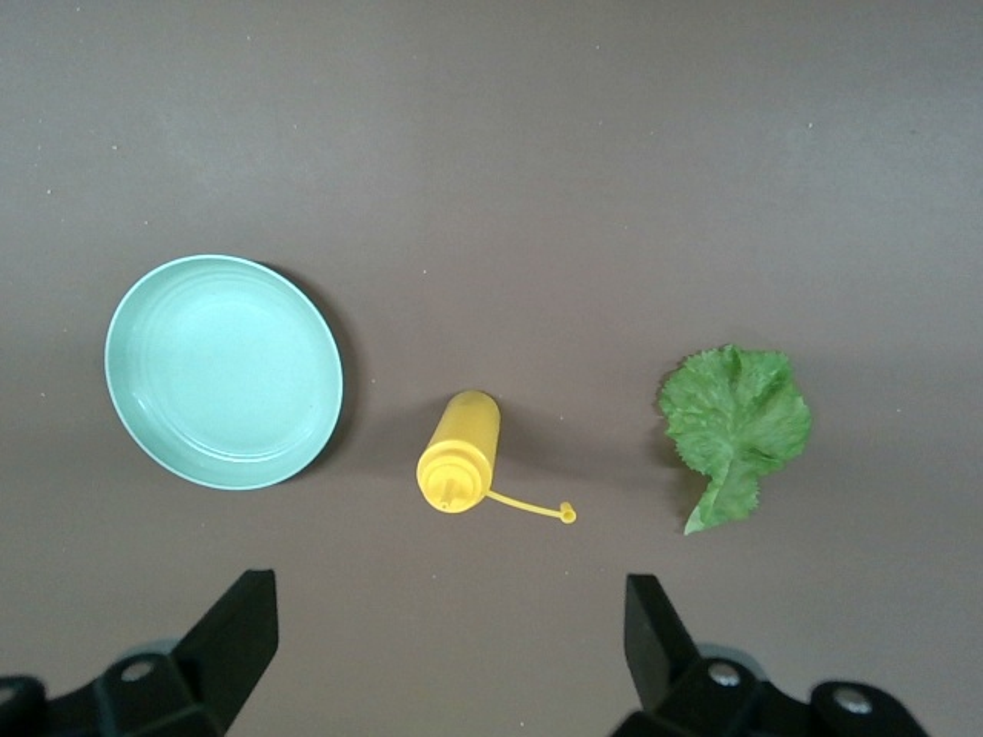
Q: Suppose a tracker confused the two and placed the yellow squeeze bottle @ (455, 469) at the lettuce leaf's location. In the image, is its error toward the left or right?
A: right
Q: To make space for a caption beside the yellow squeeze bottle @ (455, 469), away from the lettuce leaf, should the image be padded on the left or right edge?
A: left
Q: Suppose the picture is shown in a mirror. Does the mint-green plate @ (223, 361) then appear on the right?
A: yes
